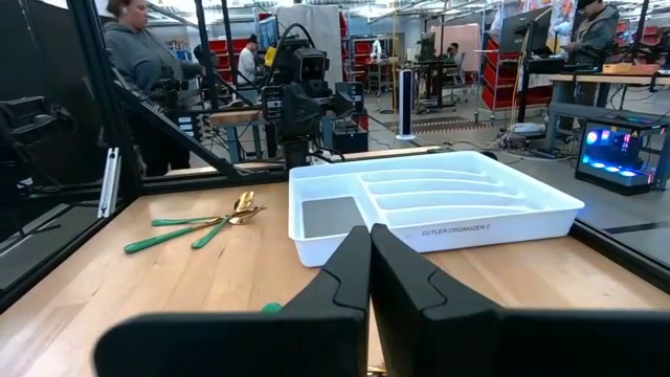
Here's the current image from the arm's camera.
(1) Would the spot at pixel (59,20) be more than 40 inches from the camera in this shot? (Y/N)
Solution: Y
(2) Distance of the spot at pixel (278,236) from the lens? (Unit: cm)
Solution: 52.4 centimeters
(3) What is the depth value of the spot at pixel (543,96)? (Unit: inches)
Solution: 159.1 inches
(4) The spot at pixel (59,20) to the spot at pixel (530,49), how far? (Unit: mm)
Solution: 4283 millimeters
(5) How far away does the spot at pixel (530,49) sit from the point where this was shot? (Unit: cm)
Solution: 350.2 centimeters
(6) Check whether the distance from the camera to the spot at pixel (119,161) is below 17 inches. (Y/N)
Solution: N
